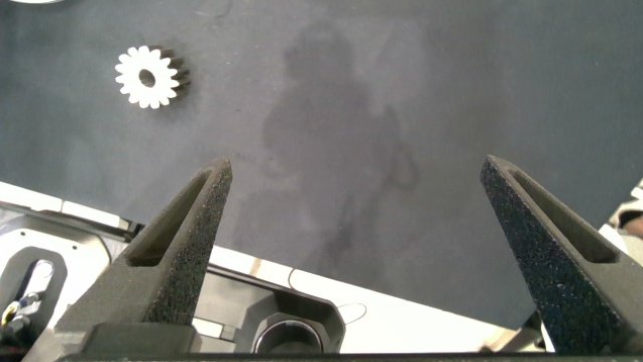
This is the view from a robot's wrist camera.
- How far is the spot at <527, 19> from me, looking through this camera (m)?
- Approx. 0.282 m
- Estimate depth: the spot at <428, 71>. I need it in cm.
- Approx. 29.9 cm
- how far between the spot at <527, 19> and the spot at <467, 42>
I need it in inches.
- Approx. 2.1 in
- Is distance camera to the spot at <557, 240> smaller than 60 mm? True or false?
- False
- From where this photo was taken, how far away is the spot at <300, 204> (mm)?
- Approx. 352 mm
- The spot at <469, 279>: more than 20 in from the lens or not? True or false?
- False
